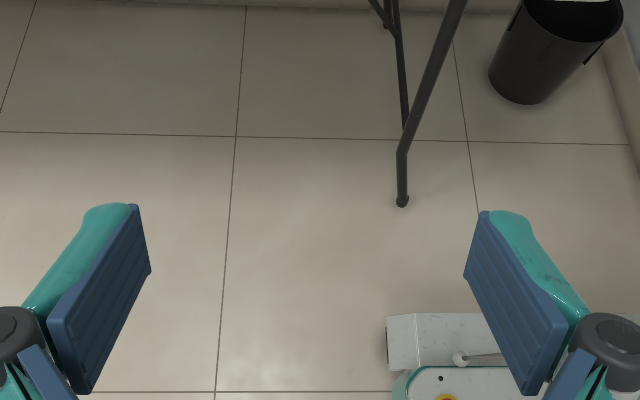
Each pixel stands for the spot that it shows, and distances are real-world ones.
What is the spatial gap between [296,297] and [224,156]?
1.343 ft

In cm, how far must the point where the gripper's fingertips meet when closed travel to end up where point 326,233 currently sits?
97.4

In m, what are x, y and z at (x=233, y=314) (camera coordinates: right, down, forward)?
(-0.194, 0.256, 1.021)

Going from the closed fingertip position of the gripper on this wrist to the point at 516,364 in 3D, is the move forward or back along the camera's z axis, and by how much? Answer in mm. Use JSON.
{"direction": "back", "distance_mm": 27}

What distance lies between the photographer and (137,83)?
1.254 meters

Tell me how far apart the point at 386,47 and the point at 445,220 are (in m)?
0.555

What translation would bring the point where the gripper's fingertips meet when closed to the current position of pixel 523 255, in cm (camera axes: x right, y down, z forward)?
(5.3, 0.2, -2.3)

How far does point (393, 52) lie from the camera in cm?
133.8

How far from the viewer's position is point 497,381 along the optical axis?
78.4 cm

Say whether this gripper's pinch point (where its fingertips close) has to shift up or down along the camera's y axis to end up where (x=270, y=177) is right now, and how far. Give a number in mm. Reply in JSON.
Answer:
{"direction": "up", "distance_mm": 69}

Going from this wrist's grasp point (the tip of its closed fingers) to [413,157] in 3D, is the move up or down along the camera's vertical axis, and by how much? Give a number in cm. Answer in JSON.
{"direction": "up", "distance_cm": 12.4}

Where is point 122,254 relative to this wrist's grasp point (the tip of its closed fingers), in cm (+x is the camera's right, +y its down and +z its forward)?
(-4.8, 0.2, -1.8)

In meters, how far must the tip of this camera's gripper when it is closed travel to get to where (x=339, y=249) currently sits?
0.964

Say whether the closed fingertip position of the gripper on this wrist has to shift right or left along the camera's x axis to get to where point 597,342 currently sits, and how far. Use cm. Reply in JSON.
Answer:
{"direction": "right", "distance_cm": 5.7}

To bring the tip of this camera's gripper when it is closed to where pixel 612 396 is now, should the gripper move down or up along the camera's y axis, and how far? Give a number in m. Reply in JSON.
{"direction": "down", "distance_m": 0.026}

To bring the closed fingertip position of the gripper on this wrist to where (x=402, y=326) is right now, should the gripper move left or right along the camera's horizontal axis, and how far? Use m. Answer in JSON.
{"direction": "right", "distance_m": 0.165}

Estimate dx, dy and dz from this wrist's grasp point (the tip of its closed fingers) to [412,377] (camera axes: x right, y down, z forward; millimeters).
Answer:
(163, 296, 656)

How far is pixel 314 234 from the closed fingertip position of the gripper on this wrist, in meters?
0.971

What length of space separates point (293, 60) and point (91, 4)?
63.3 cm

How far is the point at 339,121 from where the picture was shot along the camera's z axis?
1235mm
